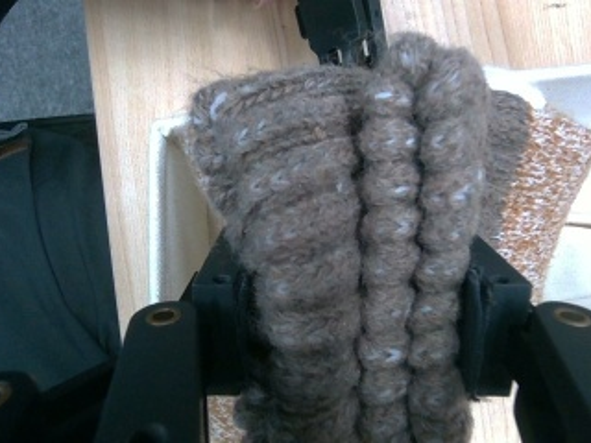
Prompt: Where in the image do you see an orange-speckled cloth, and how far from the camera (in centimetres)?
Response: [553, 185], 12 centimeters

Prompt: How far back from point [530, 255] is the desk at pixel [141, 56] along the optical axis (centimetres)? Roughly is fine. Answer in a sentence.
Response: Along the viewing axis, the desk at pixel [141, 56] lies beyond point [530, 255] by 11 centimeters.

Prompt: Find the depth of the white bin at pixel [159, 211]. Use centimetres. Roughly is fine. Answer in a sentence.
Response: Looking through the camera, the white bin at pixel [159, 211] is about 13 centimeters away.

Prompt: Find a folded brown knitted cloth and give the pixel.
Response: [353, 229]

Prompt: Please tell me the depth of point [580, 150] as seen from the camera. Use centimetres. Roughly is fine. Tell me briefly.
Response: Point [580, 150] is at a depth of 11 centimeters.

